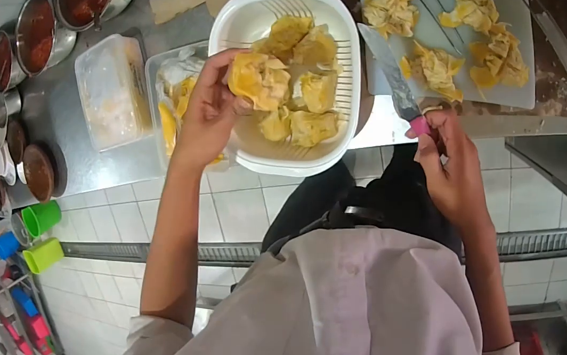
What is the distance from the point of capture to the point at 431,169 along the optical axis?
0.345m

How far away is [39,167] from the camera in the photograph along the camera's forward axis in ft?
2.821

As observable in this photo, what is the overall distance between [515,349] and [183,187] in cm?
49.6

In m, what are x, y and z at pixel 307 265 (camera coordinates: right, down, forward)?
(0.023, 0.081, 0.296)

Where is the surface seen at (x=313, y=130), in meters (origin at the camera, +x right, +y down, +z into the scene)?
(0.048, -0.073, 0.511)

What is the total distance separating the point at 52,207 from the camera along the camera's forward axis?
7.208ft

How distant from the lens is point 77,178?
0.829 metres

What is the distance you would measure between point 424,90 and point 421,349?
1.306ft

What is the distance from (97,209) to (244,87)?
2.144 metres

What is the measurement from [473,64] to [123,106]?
0.643 m

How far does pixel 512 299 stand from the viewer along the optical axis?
0.953 meters

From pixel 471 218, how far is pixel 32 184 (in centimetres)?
122.1

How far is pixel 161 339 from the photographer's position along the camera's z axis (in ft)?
1.023

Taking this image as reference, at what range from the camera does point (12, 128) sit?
0.892 meters

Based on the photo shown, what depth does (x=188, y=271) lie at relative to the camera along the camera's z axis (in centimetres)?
41.5

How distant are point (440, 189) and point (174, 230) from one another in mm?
328

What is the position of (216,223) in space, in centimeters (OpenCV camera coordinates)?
(-35.6, 24.6, 171.9)

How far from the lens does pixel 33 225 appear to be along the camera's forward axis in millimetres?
1901
